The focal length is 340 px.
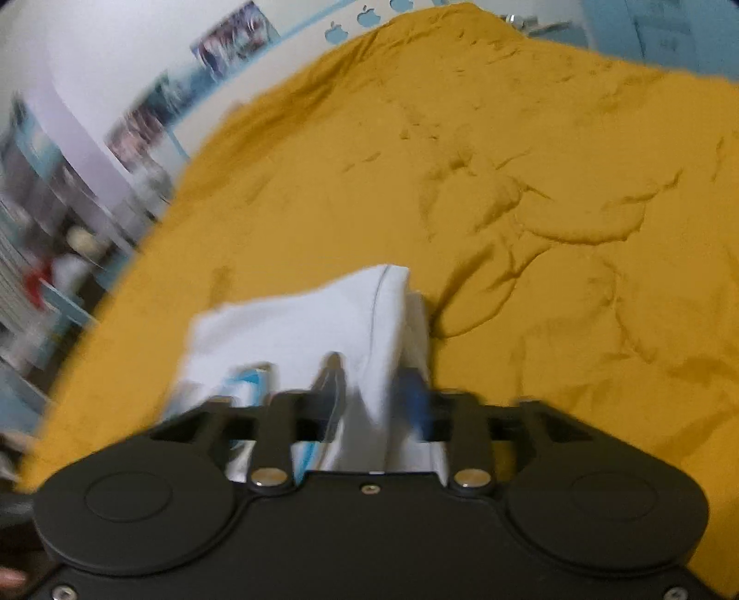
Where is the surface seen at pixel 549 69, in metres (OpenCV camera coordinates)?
(0.295, -0.385, 0.423)

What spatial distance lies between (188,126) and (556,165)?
1.841 meters

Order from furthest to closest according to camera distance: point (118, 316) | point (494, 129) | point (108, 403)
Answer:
point (118, 316) > point (108, 403) > point (494, 129)

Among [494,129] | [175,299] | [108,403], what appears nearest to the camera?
[494,129]

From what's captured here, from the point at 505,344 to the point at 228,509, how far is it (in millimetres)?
136

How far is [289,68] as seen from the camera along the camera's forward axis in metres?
1.302

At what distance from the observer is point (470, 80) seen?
54.0cm

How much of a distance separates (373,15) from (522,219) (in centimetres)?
154.3

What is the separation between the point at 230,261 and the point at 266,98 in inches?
41.81

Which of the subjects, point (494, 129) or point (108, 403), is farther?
point (108, 403)

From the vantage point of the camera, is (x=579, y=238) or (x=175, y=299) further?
(x=175, y=299)

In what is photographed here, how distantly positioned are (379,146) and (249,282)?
0.271 metres

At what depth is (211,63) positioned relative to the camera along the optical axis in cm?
126.9

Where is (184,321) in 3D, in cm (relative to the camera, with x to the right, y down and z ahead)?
(-26.1, 2.9, 42.7)

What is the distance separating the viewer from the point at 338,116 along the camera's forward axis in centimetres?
88.4

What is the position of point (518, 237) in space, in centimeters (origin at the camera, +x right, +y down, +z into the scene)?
(8.9, -3.9, 19.6)

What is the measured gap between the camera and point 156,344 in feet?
1.417

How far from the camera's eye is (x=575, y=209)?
185 mm

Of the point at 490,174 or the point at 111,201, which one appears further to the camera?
the point at 111,201

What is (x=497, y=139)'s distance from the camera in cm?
30.3

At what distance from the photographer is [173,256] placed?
30.32 inches

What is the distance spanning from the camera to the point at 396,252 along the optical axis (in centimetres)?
25.7

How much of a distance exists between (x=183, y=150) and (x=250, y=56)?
0.629m
